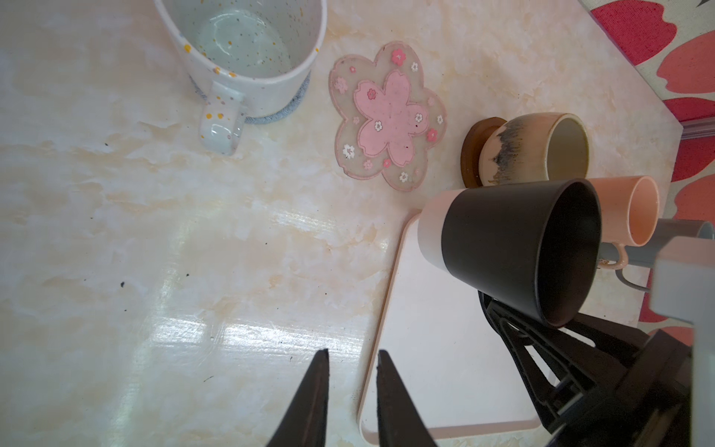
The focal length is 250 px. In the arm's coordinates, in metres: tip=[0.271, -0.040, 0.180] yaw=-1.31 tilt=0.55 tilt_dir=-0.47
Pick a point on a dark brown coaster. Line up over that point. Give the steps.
Dark brown coaster: pixel (485, 127)
Where the gripper would land: (284, 263)
Gap right in the picture ≈ 0.261 m
Gap up in the picture ≈ 0.148 m
Picture right, in the arm's axes = (cos(yaw), sin(yaw)) = (cos(-1.31), sin(-1.31)) = (0.258, -0.966)
Picture up, in the arm's axes = (-sin(yaw), cos(yaw)) = (0.966, 0.258)
Move = gap right * picture right + gap up * picture up = 0.261 * (0.258, -0.966) + 0.148 * (0.966, 0.258) = (0.210, -0.214) m
Target = tip + move = (0.271, -0.040) + (0.210, -0.214) = (0.481, -0.254) m
Length of the move = sqrt(0.210^2 + (-0.214)^2) = 0.300 m
Lined up before moving (within 0.02 m)? 0.300 >= 0.02, so no
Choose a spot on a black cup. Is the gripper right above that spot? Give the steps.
Black cup: pixel (512, 238)
Where the gripper would land: (284, 263)
Gap right in the picture ≈ 0.108 m
Gap up in the picture ≈ 0.037 m
Picture right, in the arm's axes = (cos(yaw), sin(yaw)) = (cos(-1.31), sin(-1.31)) = (0.258, -0.966)
Picture up, in the arm's axes = (-sin(yaw), cos(yaw)) = (0.966, 0.258)
Move = gap right * picture right + gap up * picture up = 0.108 * (0.258, -0.966) + 0.037 * (0.966, 0.258) = (0.064, -0.095) m
Target = tip + move = (0.271, -0.040) + (0.064, -0.095) = (0.335, -0.135) m
Length of the move = sqrt(0.064^2 + (-0.095)^2) = 0.115 m
Lined up (within 0.02 m)? 0.115 >= 0.02, so no
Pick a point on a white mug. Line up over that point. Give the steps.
White mug: pixel (247, 45)
Where the gripper would land: (284, 263)
Gap right in the picture ≈ -0.029 m
Gap up in the picture ≈ 0.185 m
Picture right, in the arm's axes = (cos(yaw), sin(yaw)) = (cos(-1.31), sin(-1.31)) = (0.258, -0.966)
Picture up, in the arm's axes = (-sin(yaw), cos(yaw)) = (0.966, 0.258)
Move = gap right * picture right + gap up * picture up = -0.029 * (0.258, -0.966) + 0.185 * (0.966, 0.258) = (0.171, 0.076) m
Target = tip + move = (0.271, -0.040) + (0.171, 0.076) = (0.442, 0.036) m
Length of the move = sqrt(0.171^2 + 0.076^2) = 0.187 m
Lined up before moving (within 0.02 m)? 0.187 >= 0.02, so no
